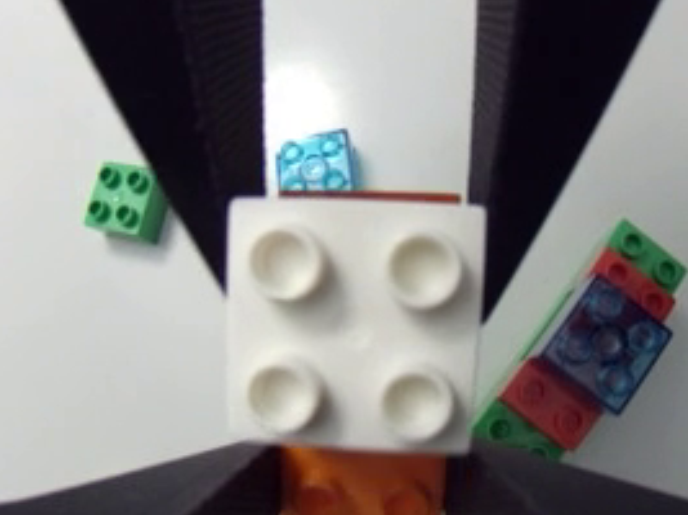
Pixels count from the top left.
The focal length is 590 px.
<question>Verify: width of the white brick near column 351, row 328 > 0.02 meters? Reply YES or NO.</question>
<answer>YES</answer>
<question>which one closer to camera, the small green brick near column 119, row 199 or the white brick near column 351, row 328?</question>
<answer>The white brick</answer>
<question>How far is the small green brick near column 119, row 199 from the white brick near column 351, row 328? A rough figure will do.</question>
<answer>Around 0.21 meters</answer>
